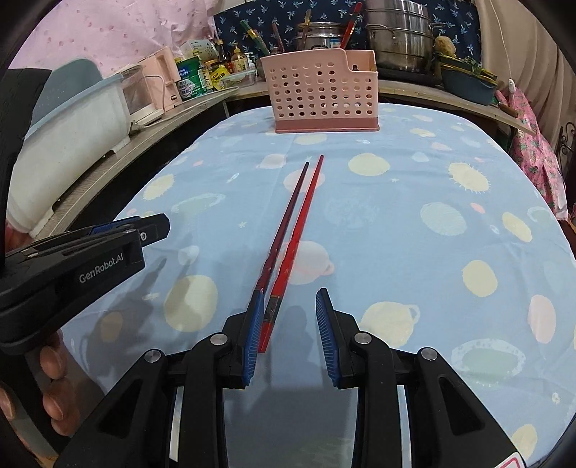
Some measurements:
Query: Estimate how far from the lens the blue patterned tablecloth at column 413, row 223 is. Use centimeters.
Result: 17.8 cm.
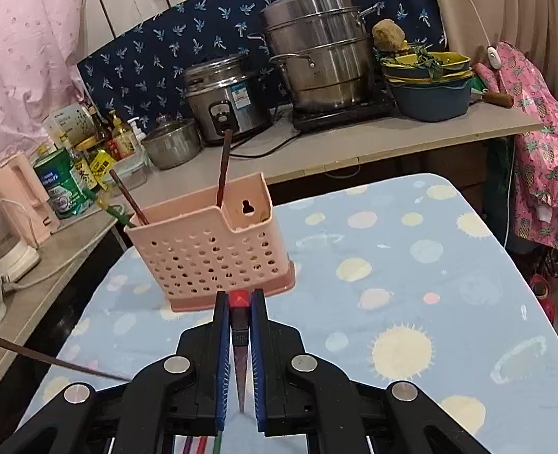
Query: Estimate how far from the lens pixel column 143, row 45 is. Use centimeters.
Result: 103.8 cm.
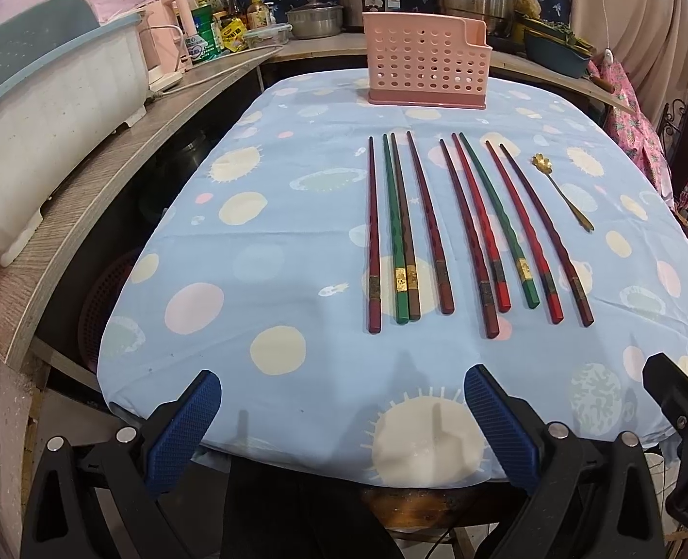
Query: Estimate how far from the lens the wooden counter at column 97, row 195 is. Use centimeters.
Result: 21.0 cm.
